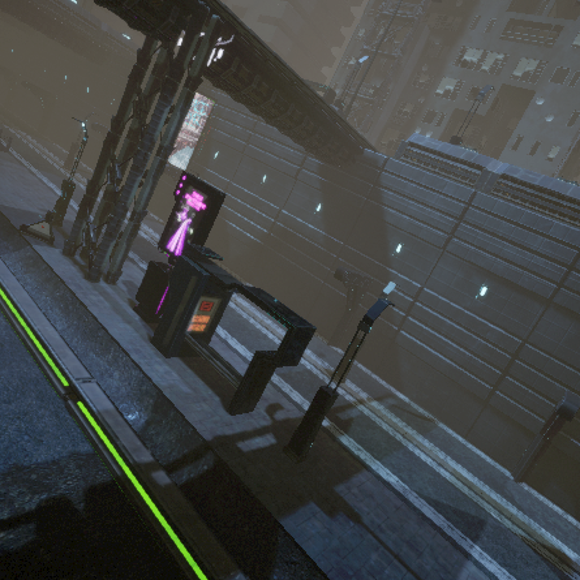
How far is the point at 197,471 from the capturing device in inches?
455

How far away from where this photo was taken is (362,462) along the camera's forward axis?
14660 millimetres

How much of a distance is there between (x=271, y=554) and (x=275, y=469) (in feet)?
7.95

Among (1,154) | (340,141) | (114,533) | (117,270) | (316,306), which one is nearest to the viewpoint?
(114,533)

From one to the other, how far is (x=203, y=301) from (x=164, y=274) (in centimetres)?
248

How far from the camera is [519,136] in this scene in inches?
1351

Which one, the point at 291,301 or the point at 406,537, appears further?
the point at 291,301

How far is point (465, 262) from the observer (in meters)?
22.4

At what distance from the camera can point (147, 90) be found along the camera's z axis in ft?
62.0

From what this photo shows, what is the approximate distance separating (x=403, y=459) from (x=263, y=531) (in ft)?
25.8

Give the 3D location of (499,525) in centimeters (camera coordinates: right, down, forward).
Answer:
(769, 861, 1473)

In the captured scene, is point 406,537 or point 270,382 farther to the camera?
point 270,382

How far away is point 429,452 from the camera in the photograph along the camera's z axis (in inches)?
700

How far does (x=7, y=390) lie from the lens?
39.6 feet

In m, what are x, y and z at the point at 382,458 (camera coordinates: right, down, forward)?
(3.53, 6.36, 15.55)

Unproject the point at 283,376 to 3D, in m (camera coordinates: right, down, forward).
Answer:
(-0.24, 3.80, 18.47)

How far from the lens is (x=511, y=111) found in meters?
39.0

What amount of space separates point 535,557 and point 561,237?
45.9ft

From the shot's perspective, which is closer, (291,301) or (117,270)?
(117,270)

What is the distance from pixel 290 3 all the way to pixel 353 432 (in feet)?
183

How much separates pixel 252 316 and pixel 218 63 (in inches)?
506

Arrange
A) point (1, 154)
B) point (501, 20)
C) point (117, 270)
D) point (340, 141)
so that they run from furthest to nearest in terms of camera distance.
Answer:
1. point (501, 20)
2. point (1, 154)
3. point (340, 141)
4. point (117, 270)

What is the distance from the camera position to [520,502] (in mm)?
17312
